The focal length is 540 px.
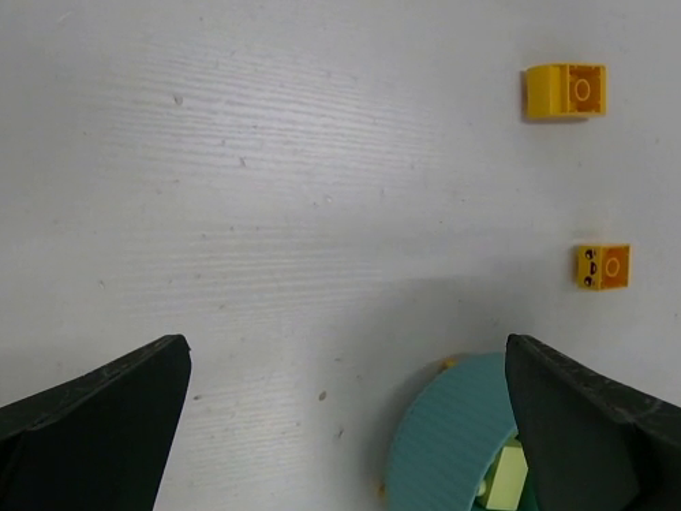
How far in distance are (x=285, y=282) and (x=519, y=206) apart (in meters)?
0.169

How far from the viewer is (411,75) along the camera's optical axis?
313 mm

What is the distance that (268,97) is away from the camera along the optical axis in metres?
0.280

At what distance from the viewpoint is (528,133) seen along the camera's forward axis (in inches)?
13.89

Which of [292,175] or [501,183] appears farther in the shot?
[501,183]

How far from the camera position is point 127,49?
25.2cm

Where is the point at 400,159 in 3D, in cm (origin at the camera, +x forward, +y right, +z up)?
(31.4, 3.5, 5.6)

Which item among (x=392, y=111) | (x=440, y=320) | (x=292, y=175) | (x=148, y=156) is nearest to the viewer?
(x=148, y=156)

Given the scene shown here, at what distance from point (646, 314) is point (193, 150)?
367 mm

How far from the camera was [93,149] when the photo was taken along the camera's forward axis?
0.248m

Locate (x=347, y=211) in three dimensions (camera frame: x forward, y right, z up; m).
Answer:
(0.302, 0.004, 0.025)

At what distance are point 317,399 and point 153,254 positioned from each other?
120 mm

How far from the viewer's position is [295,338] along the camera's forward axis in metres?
0.294

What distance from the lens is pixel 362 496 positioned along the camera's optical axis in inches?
12.55

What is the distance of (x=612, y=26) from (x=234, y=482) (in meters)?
0.391

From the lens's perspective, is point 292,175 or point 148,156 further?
point 292,175

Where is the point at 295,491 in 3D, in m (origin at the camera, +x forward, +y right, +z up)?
(0.300, -0.026, -0.135)

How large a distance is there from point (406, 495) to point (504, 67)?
265 millimetres

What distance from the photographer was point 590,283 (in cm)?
36.9

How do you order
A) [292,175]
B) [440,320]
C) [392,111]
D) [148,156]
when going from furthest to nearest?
[440,320] > [392,111] > [292,175] > [148,156]

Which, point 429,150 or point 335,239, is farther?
point 429,150

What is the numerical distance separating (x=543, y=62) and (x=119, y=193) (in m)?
0.276

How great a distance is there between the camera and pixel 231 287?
27.8 cm
